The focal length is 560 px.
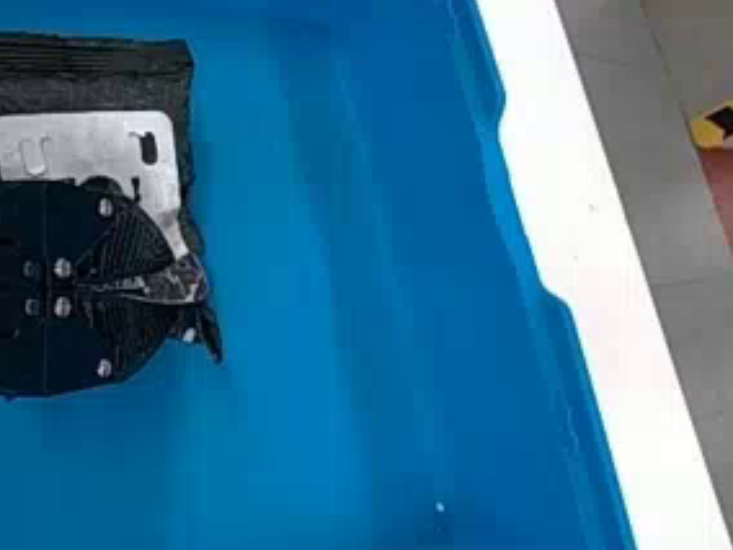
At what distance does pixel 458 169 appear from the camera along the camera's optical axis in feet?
0.804

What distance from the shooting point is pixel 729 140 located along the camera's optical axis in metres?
2.064

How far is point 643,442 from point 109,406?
297 millimetres

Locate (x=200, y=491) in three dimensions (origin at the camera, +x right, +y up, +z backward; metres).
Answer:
(-0.063, -0.082, -0.208)

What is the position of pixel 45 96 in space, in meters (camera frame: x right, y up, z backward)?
(-0.104, 0.058, -0.177)

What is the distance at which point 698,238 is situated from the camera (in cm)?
187.9

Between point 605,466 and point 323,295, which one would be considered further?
point 323,295

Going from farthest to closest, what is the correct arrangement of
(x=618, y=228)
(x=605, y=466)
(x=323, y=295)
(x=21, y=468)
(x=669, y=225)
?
(x=669, y=225)
(x=618, y=228)
(x=323, y=295)
(x=605, y=466)
(x=21, y=468)

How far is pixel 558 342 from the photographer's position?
8.64 inches

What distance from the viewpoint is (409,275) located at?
0.267 meters

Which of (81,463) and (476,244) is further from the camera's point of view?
(476,244)

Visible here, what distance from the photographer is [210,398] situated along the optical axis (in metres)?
0.219

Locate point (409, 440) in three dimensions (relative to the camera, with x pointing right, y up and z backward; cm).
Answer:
(1.9, -7.6, -25.8)

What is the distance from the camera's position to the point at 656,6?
213.6 cm

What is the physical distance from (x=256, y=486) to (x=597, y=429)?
0.435 ft

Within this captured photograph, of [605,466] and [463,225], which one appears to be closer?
[605,466]

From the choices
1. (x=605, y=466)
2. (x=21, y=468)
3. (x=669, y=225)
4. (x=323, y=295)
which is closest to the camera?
(x=21, y=468)

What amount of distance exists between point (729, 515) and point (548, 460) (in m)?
1.714

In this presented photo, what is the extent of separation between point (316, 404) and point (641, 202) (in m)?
1.781

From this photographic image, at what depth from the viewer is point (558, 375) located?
21.8 cm

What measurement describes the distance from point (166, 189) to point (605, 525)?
0.198m

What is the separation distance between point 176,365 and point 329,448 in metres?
0.073

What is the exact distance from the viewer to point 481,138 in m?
0.238
